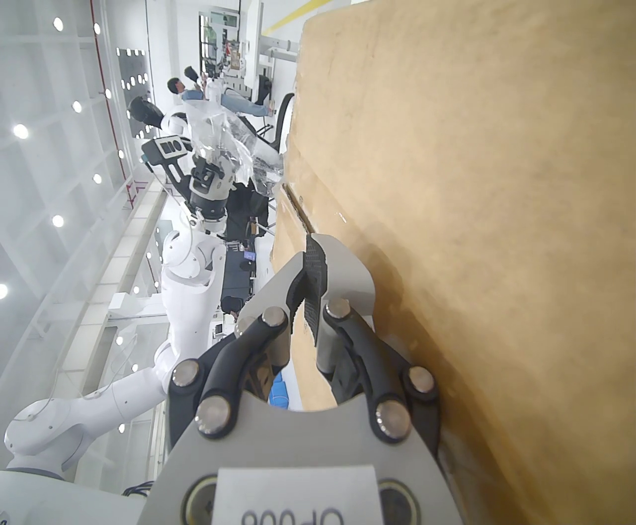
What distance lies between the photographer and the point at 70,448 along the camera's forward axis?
40.9 centimetres

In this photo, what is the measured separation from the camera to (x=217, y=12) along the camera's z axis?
14.865ft

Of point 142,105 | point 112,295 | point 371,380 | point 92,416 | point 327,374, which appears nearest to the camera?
point 371,380

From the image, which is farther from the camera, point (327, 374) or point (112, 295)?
point (112, 295)

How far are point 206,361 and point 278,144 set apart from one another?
2.248 m

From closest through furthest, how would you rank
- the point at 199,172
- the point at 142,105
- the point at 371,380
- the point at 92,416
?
the point at 371,380 → the point at 199,172 → the point at 92,416 → the point at 142,105

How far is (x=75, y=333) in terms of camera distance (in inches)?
162.81

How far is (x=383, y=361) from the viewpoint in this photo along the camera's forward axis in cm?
6.8

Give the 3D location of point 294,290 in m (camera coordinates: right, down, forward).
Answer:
(-0.006, 0.017, 0.103)

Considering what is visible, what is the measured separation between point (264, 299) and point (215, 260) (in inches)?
14.14

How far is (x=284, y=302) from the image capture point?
0.312ft

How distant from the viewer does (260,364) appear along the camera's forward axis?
0.248 feet

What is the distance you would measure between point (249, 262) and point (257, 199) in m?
3.186

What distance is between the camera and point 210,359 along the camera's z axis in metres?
0.074

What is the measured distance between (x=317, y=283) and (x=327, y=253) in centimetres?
1.4

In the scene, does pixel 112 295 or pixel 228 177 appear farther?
pixel 112 295

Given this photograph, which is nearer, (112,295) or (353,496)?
(353,496)

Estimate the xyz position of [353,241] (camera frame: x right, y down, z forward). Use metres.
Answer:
(0.025, -0.005, 0.133)

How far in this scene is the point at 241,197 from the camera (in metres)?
2.314

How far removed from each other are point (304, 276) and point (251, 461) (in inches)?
2.91

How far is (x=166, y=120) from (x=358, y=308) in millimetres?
2240

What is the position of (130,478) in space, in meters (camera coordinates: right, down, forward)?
(-2.936, 3.762, 3.512)

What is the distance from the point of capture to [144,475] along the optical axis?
3.588 metres
